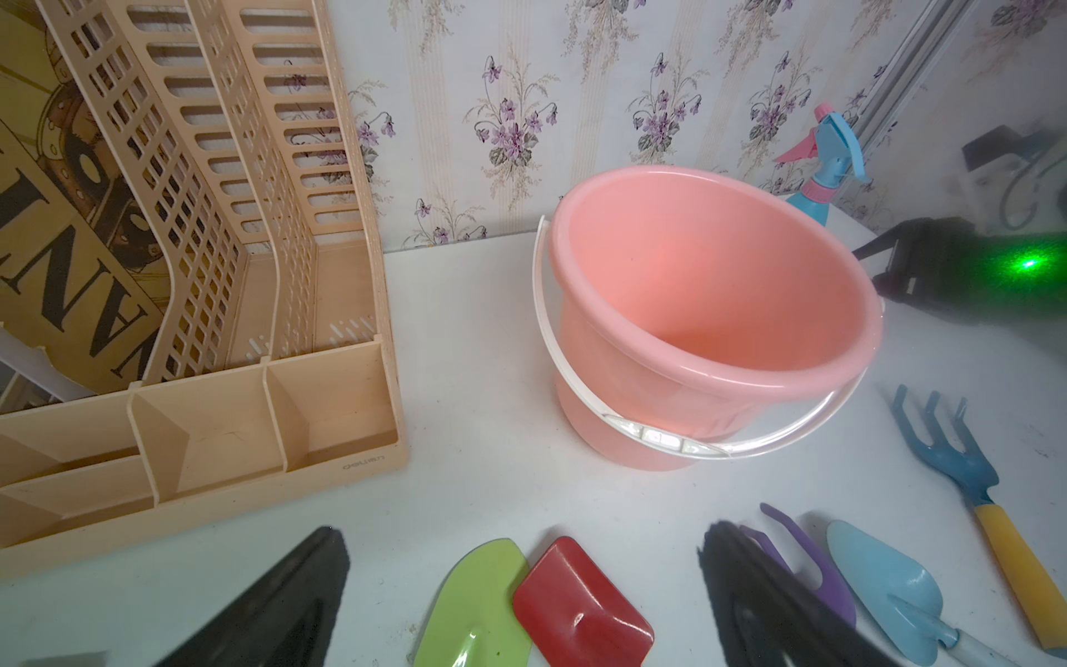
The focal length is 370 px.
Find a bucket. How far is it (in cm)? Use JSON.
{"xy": [710, 277], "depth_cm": 35.5}
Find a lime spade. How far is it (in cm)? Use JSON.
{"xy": [479, 601], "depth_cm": 26.9}
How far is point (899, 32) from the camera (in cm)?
58.8
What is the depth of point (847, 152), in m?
0.40
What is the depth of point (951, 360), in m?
0.46
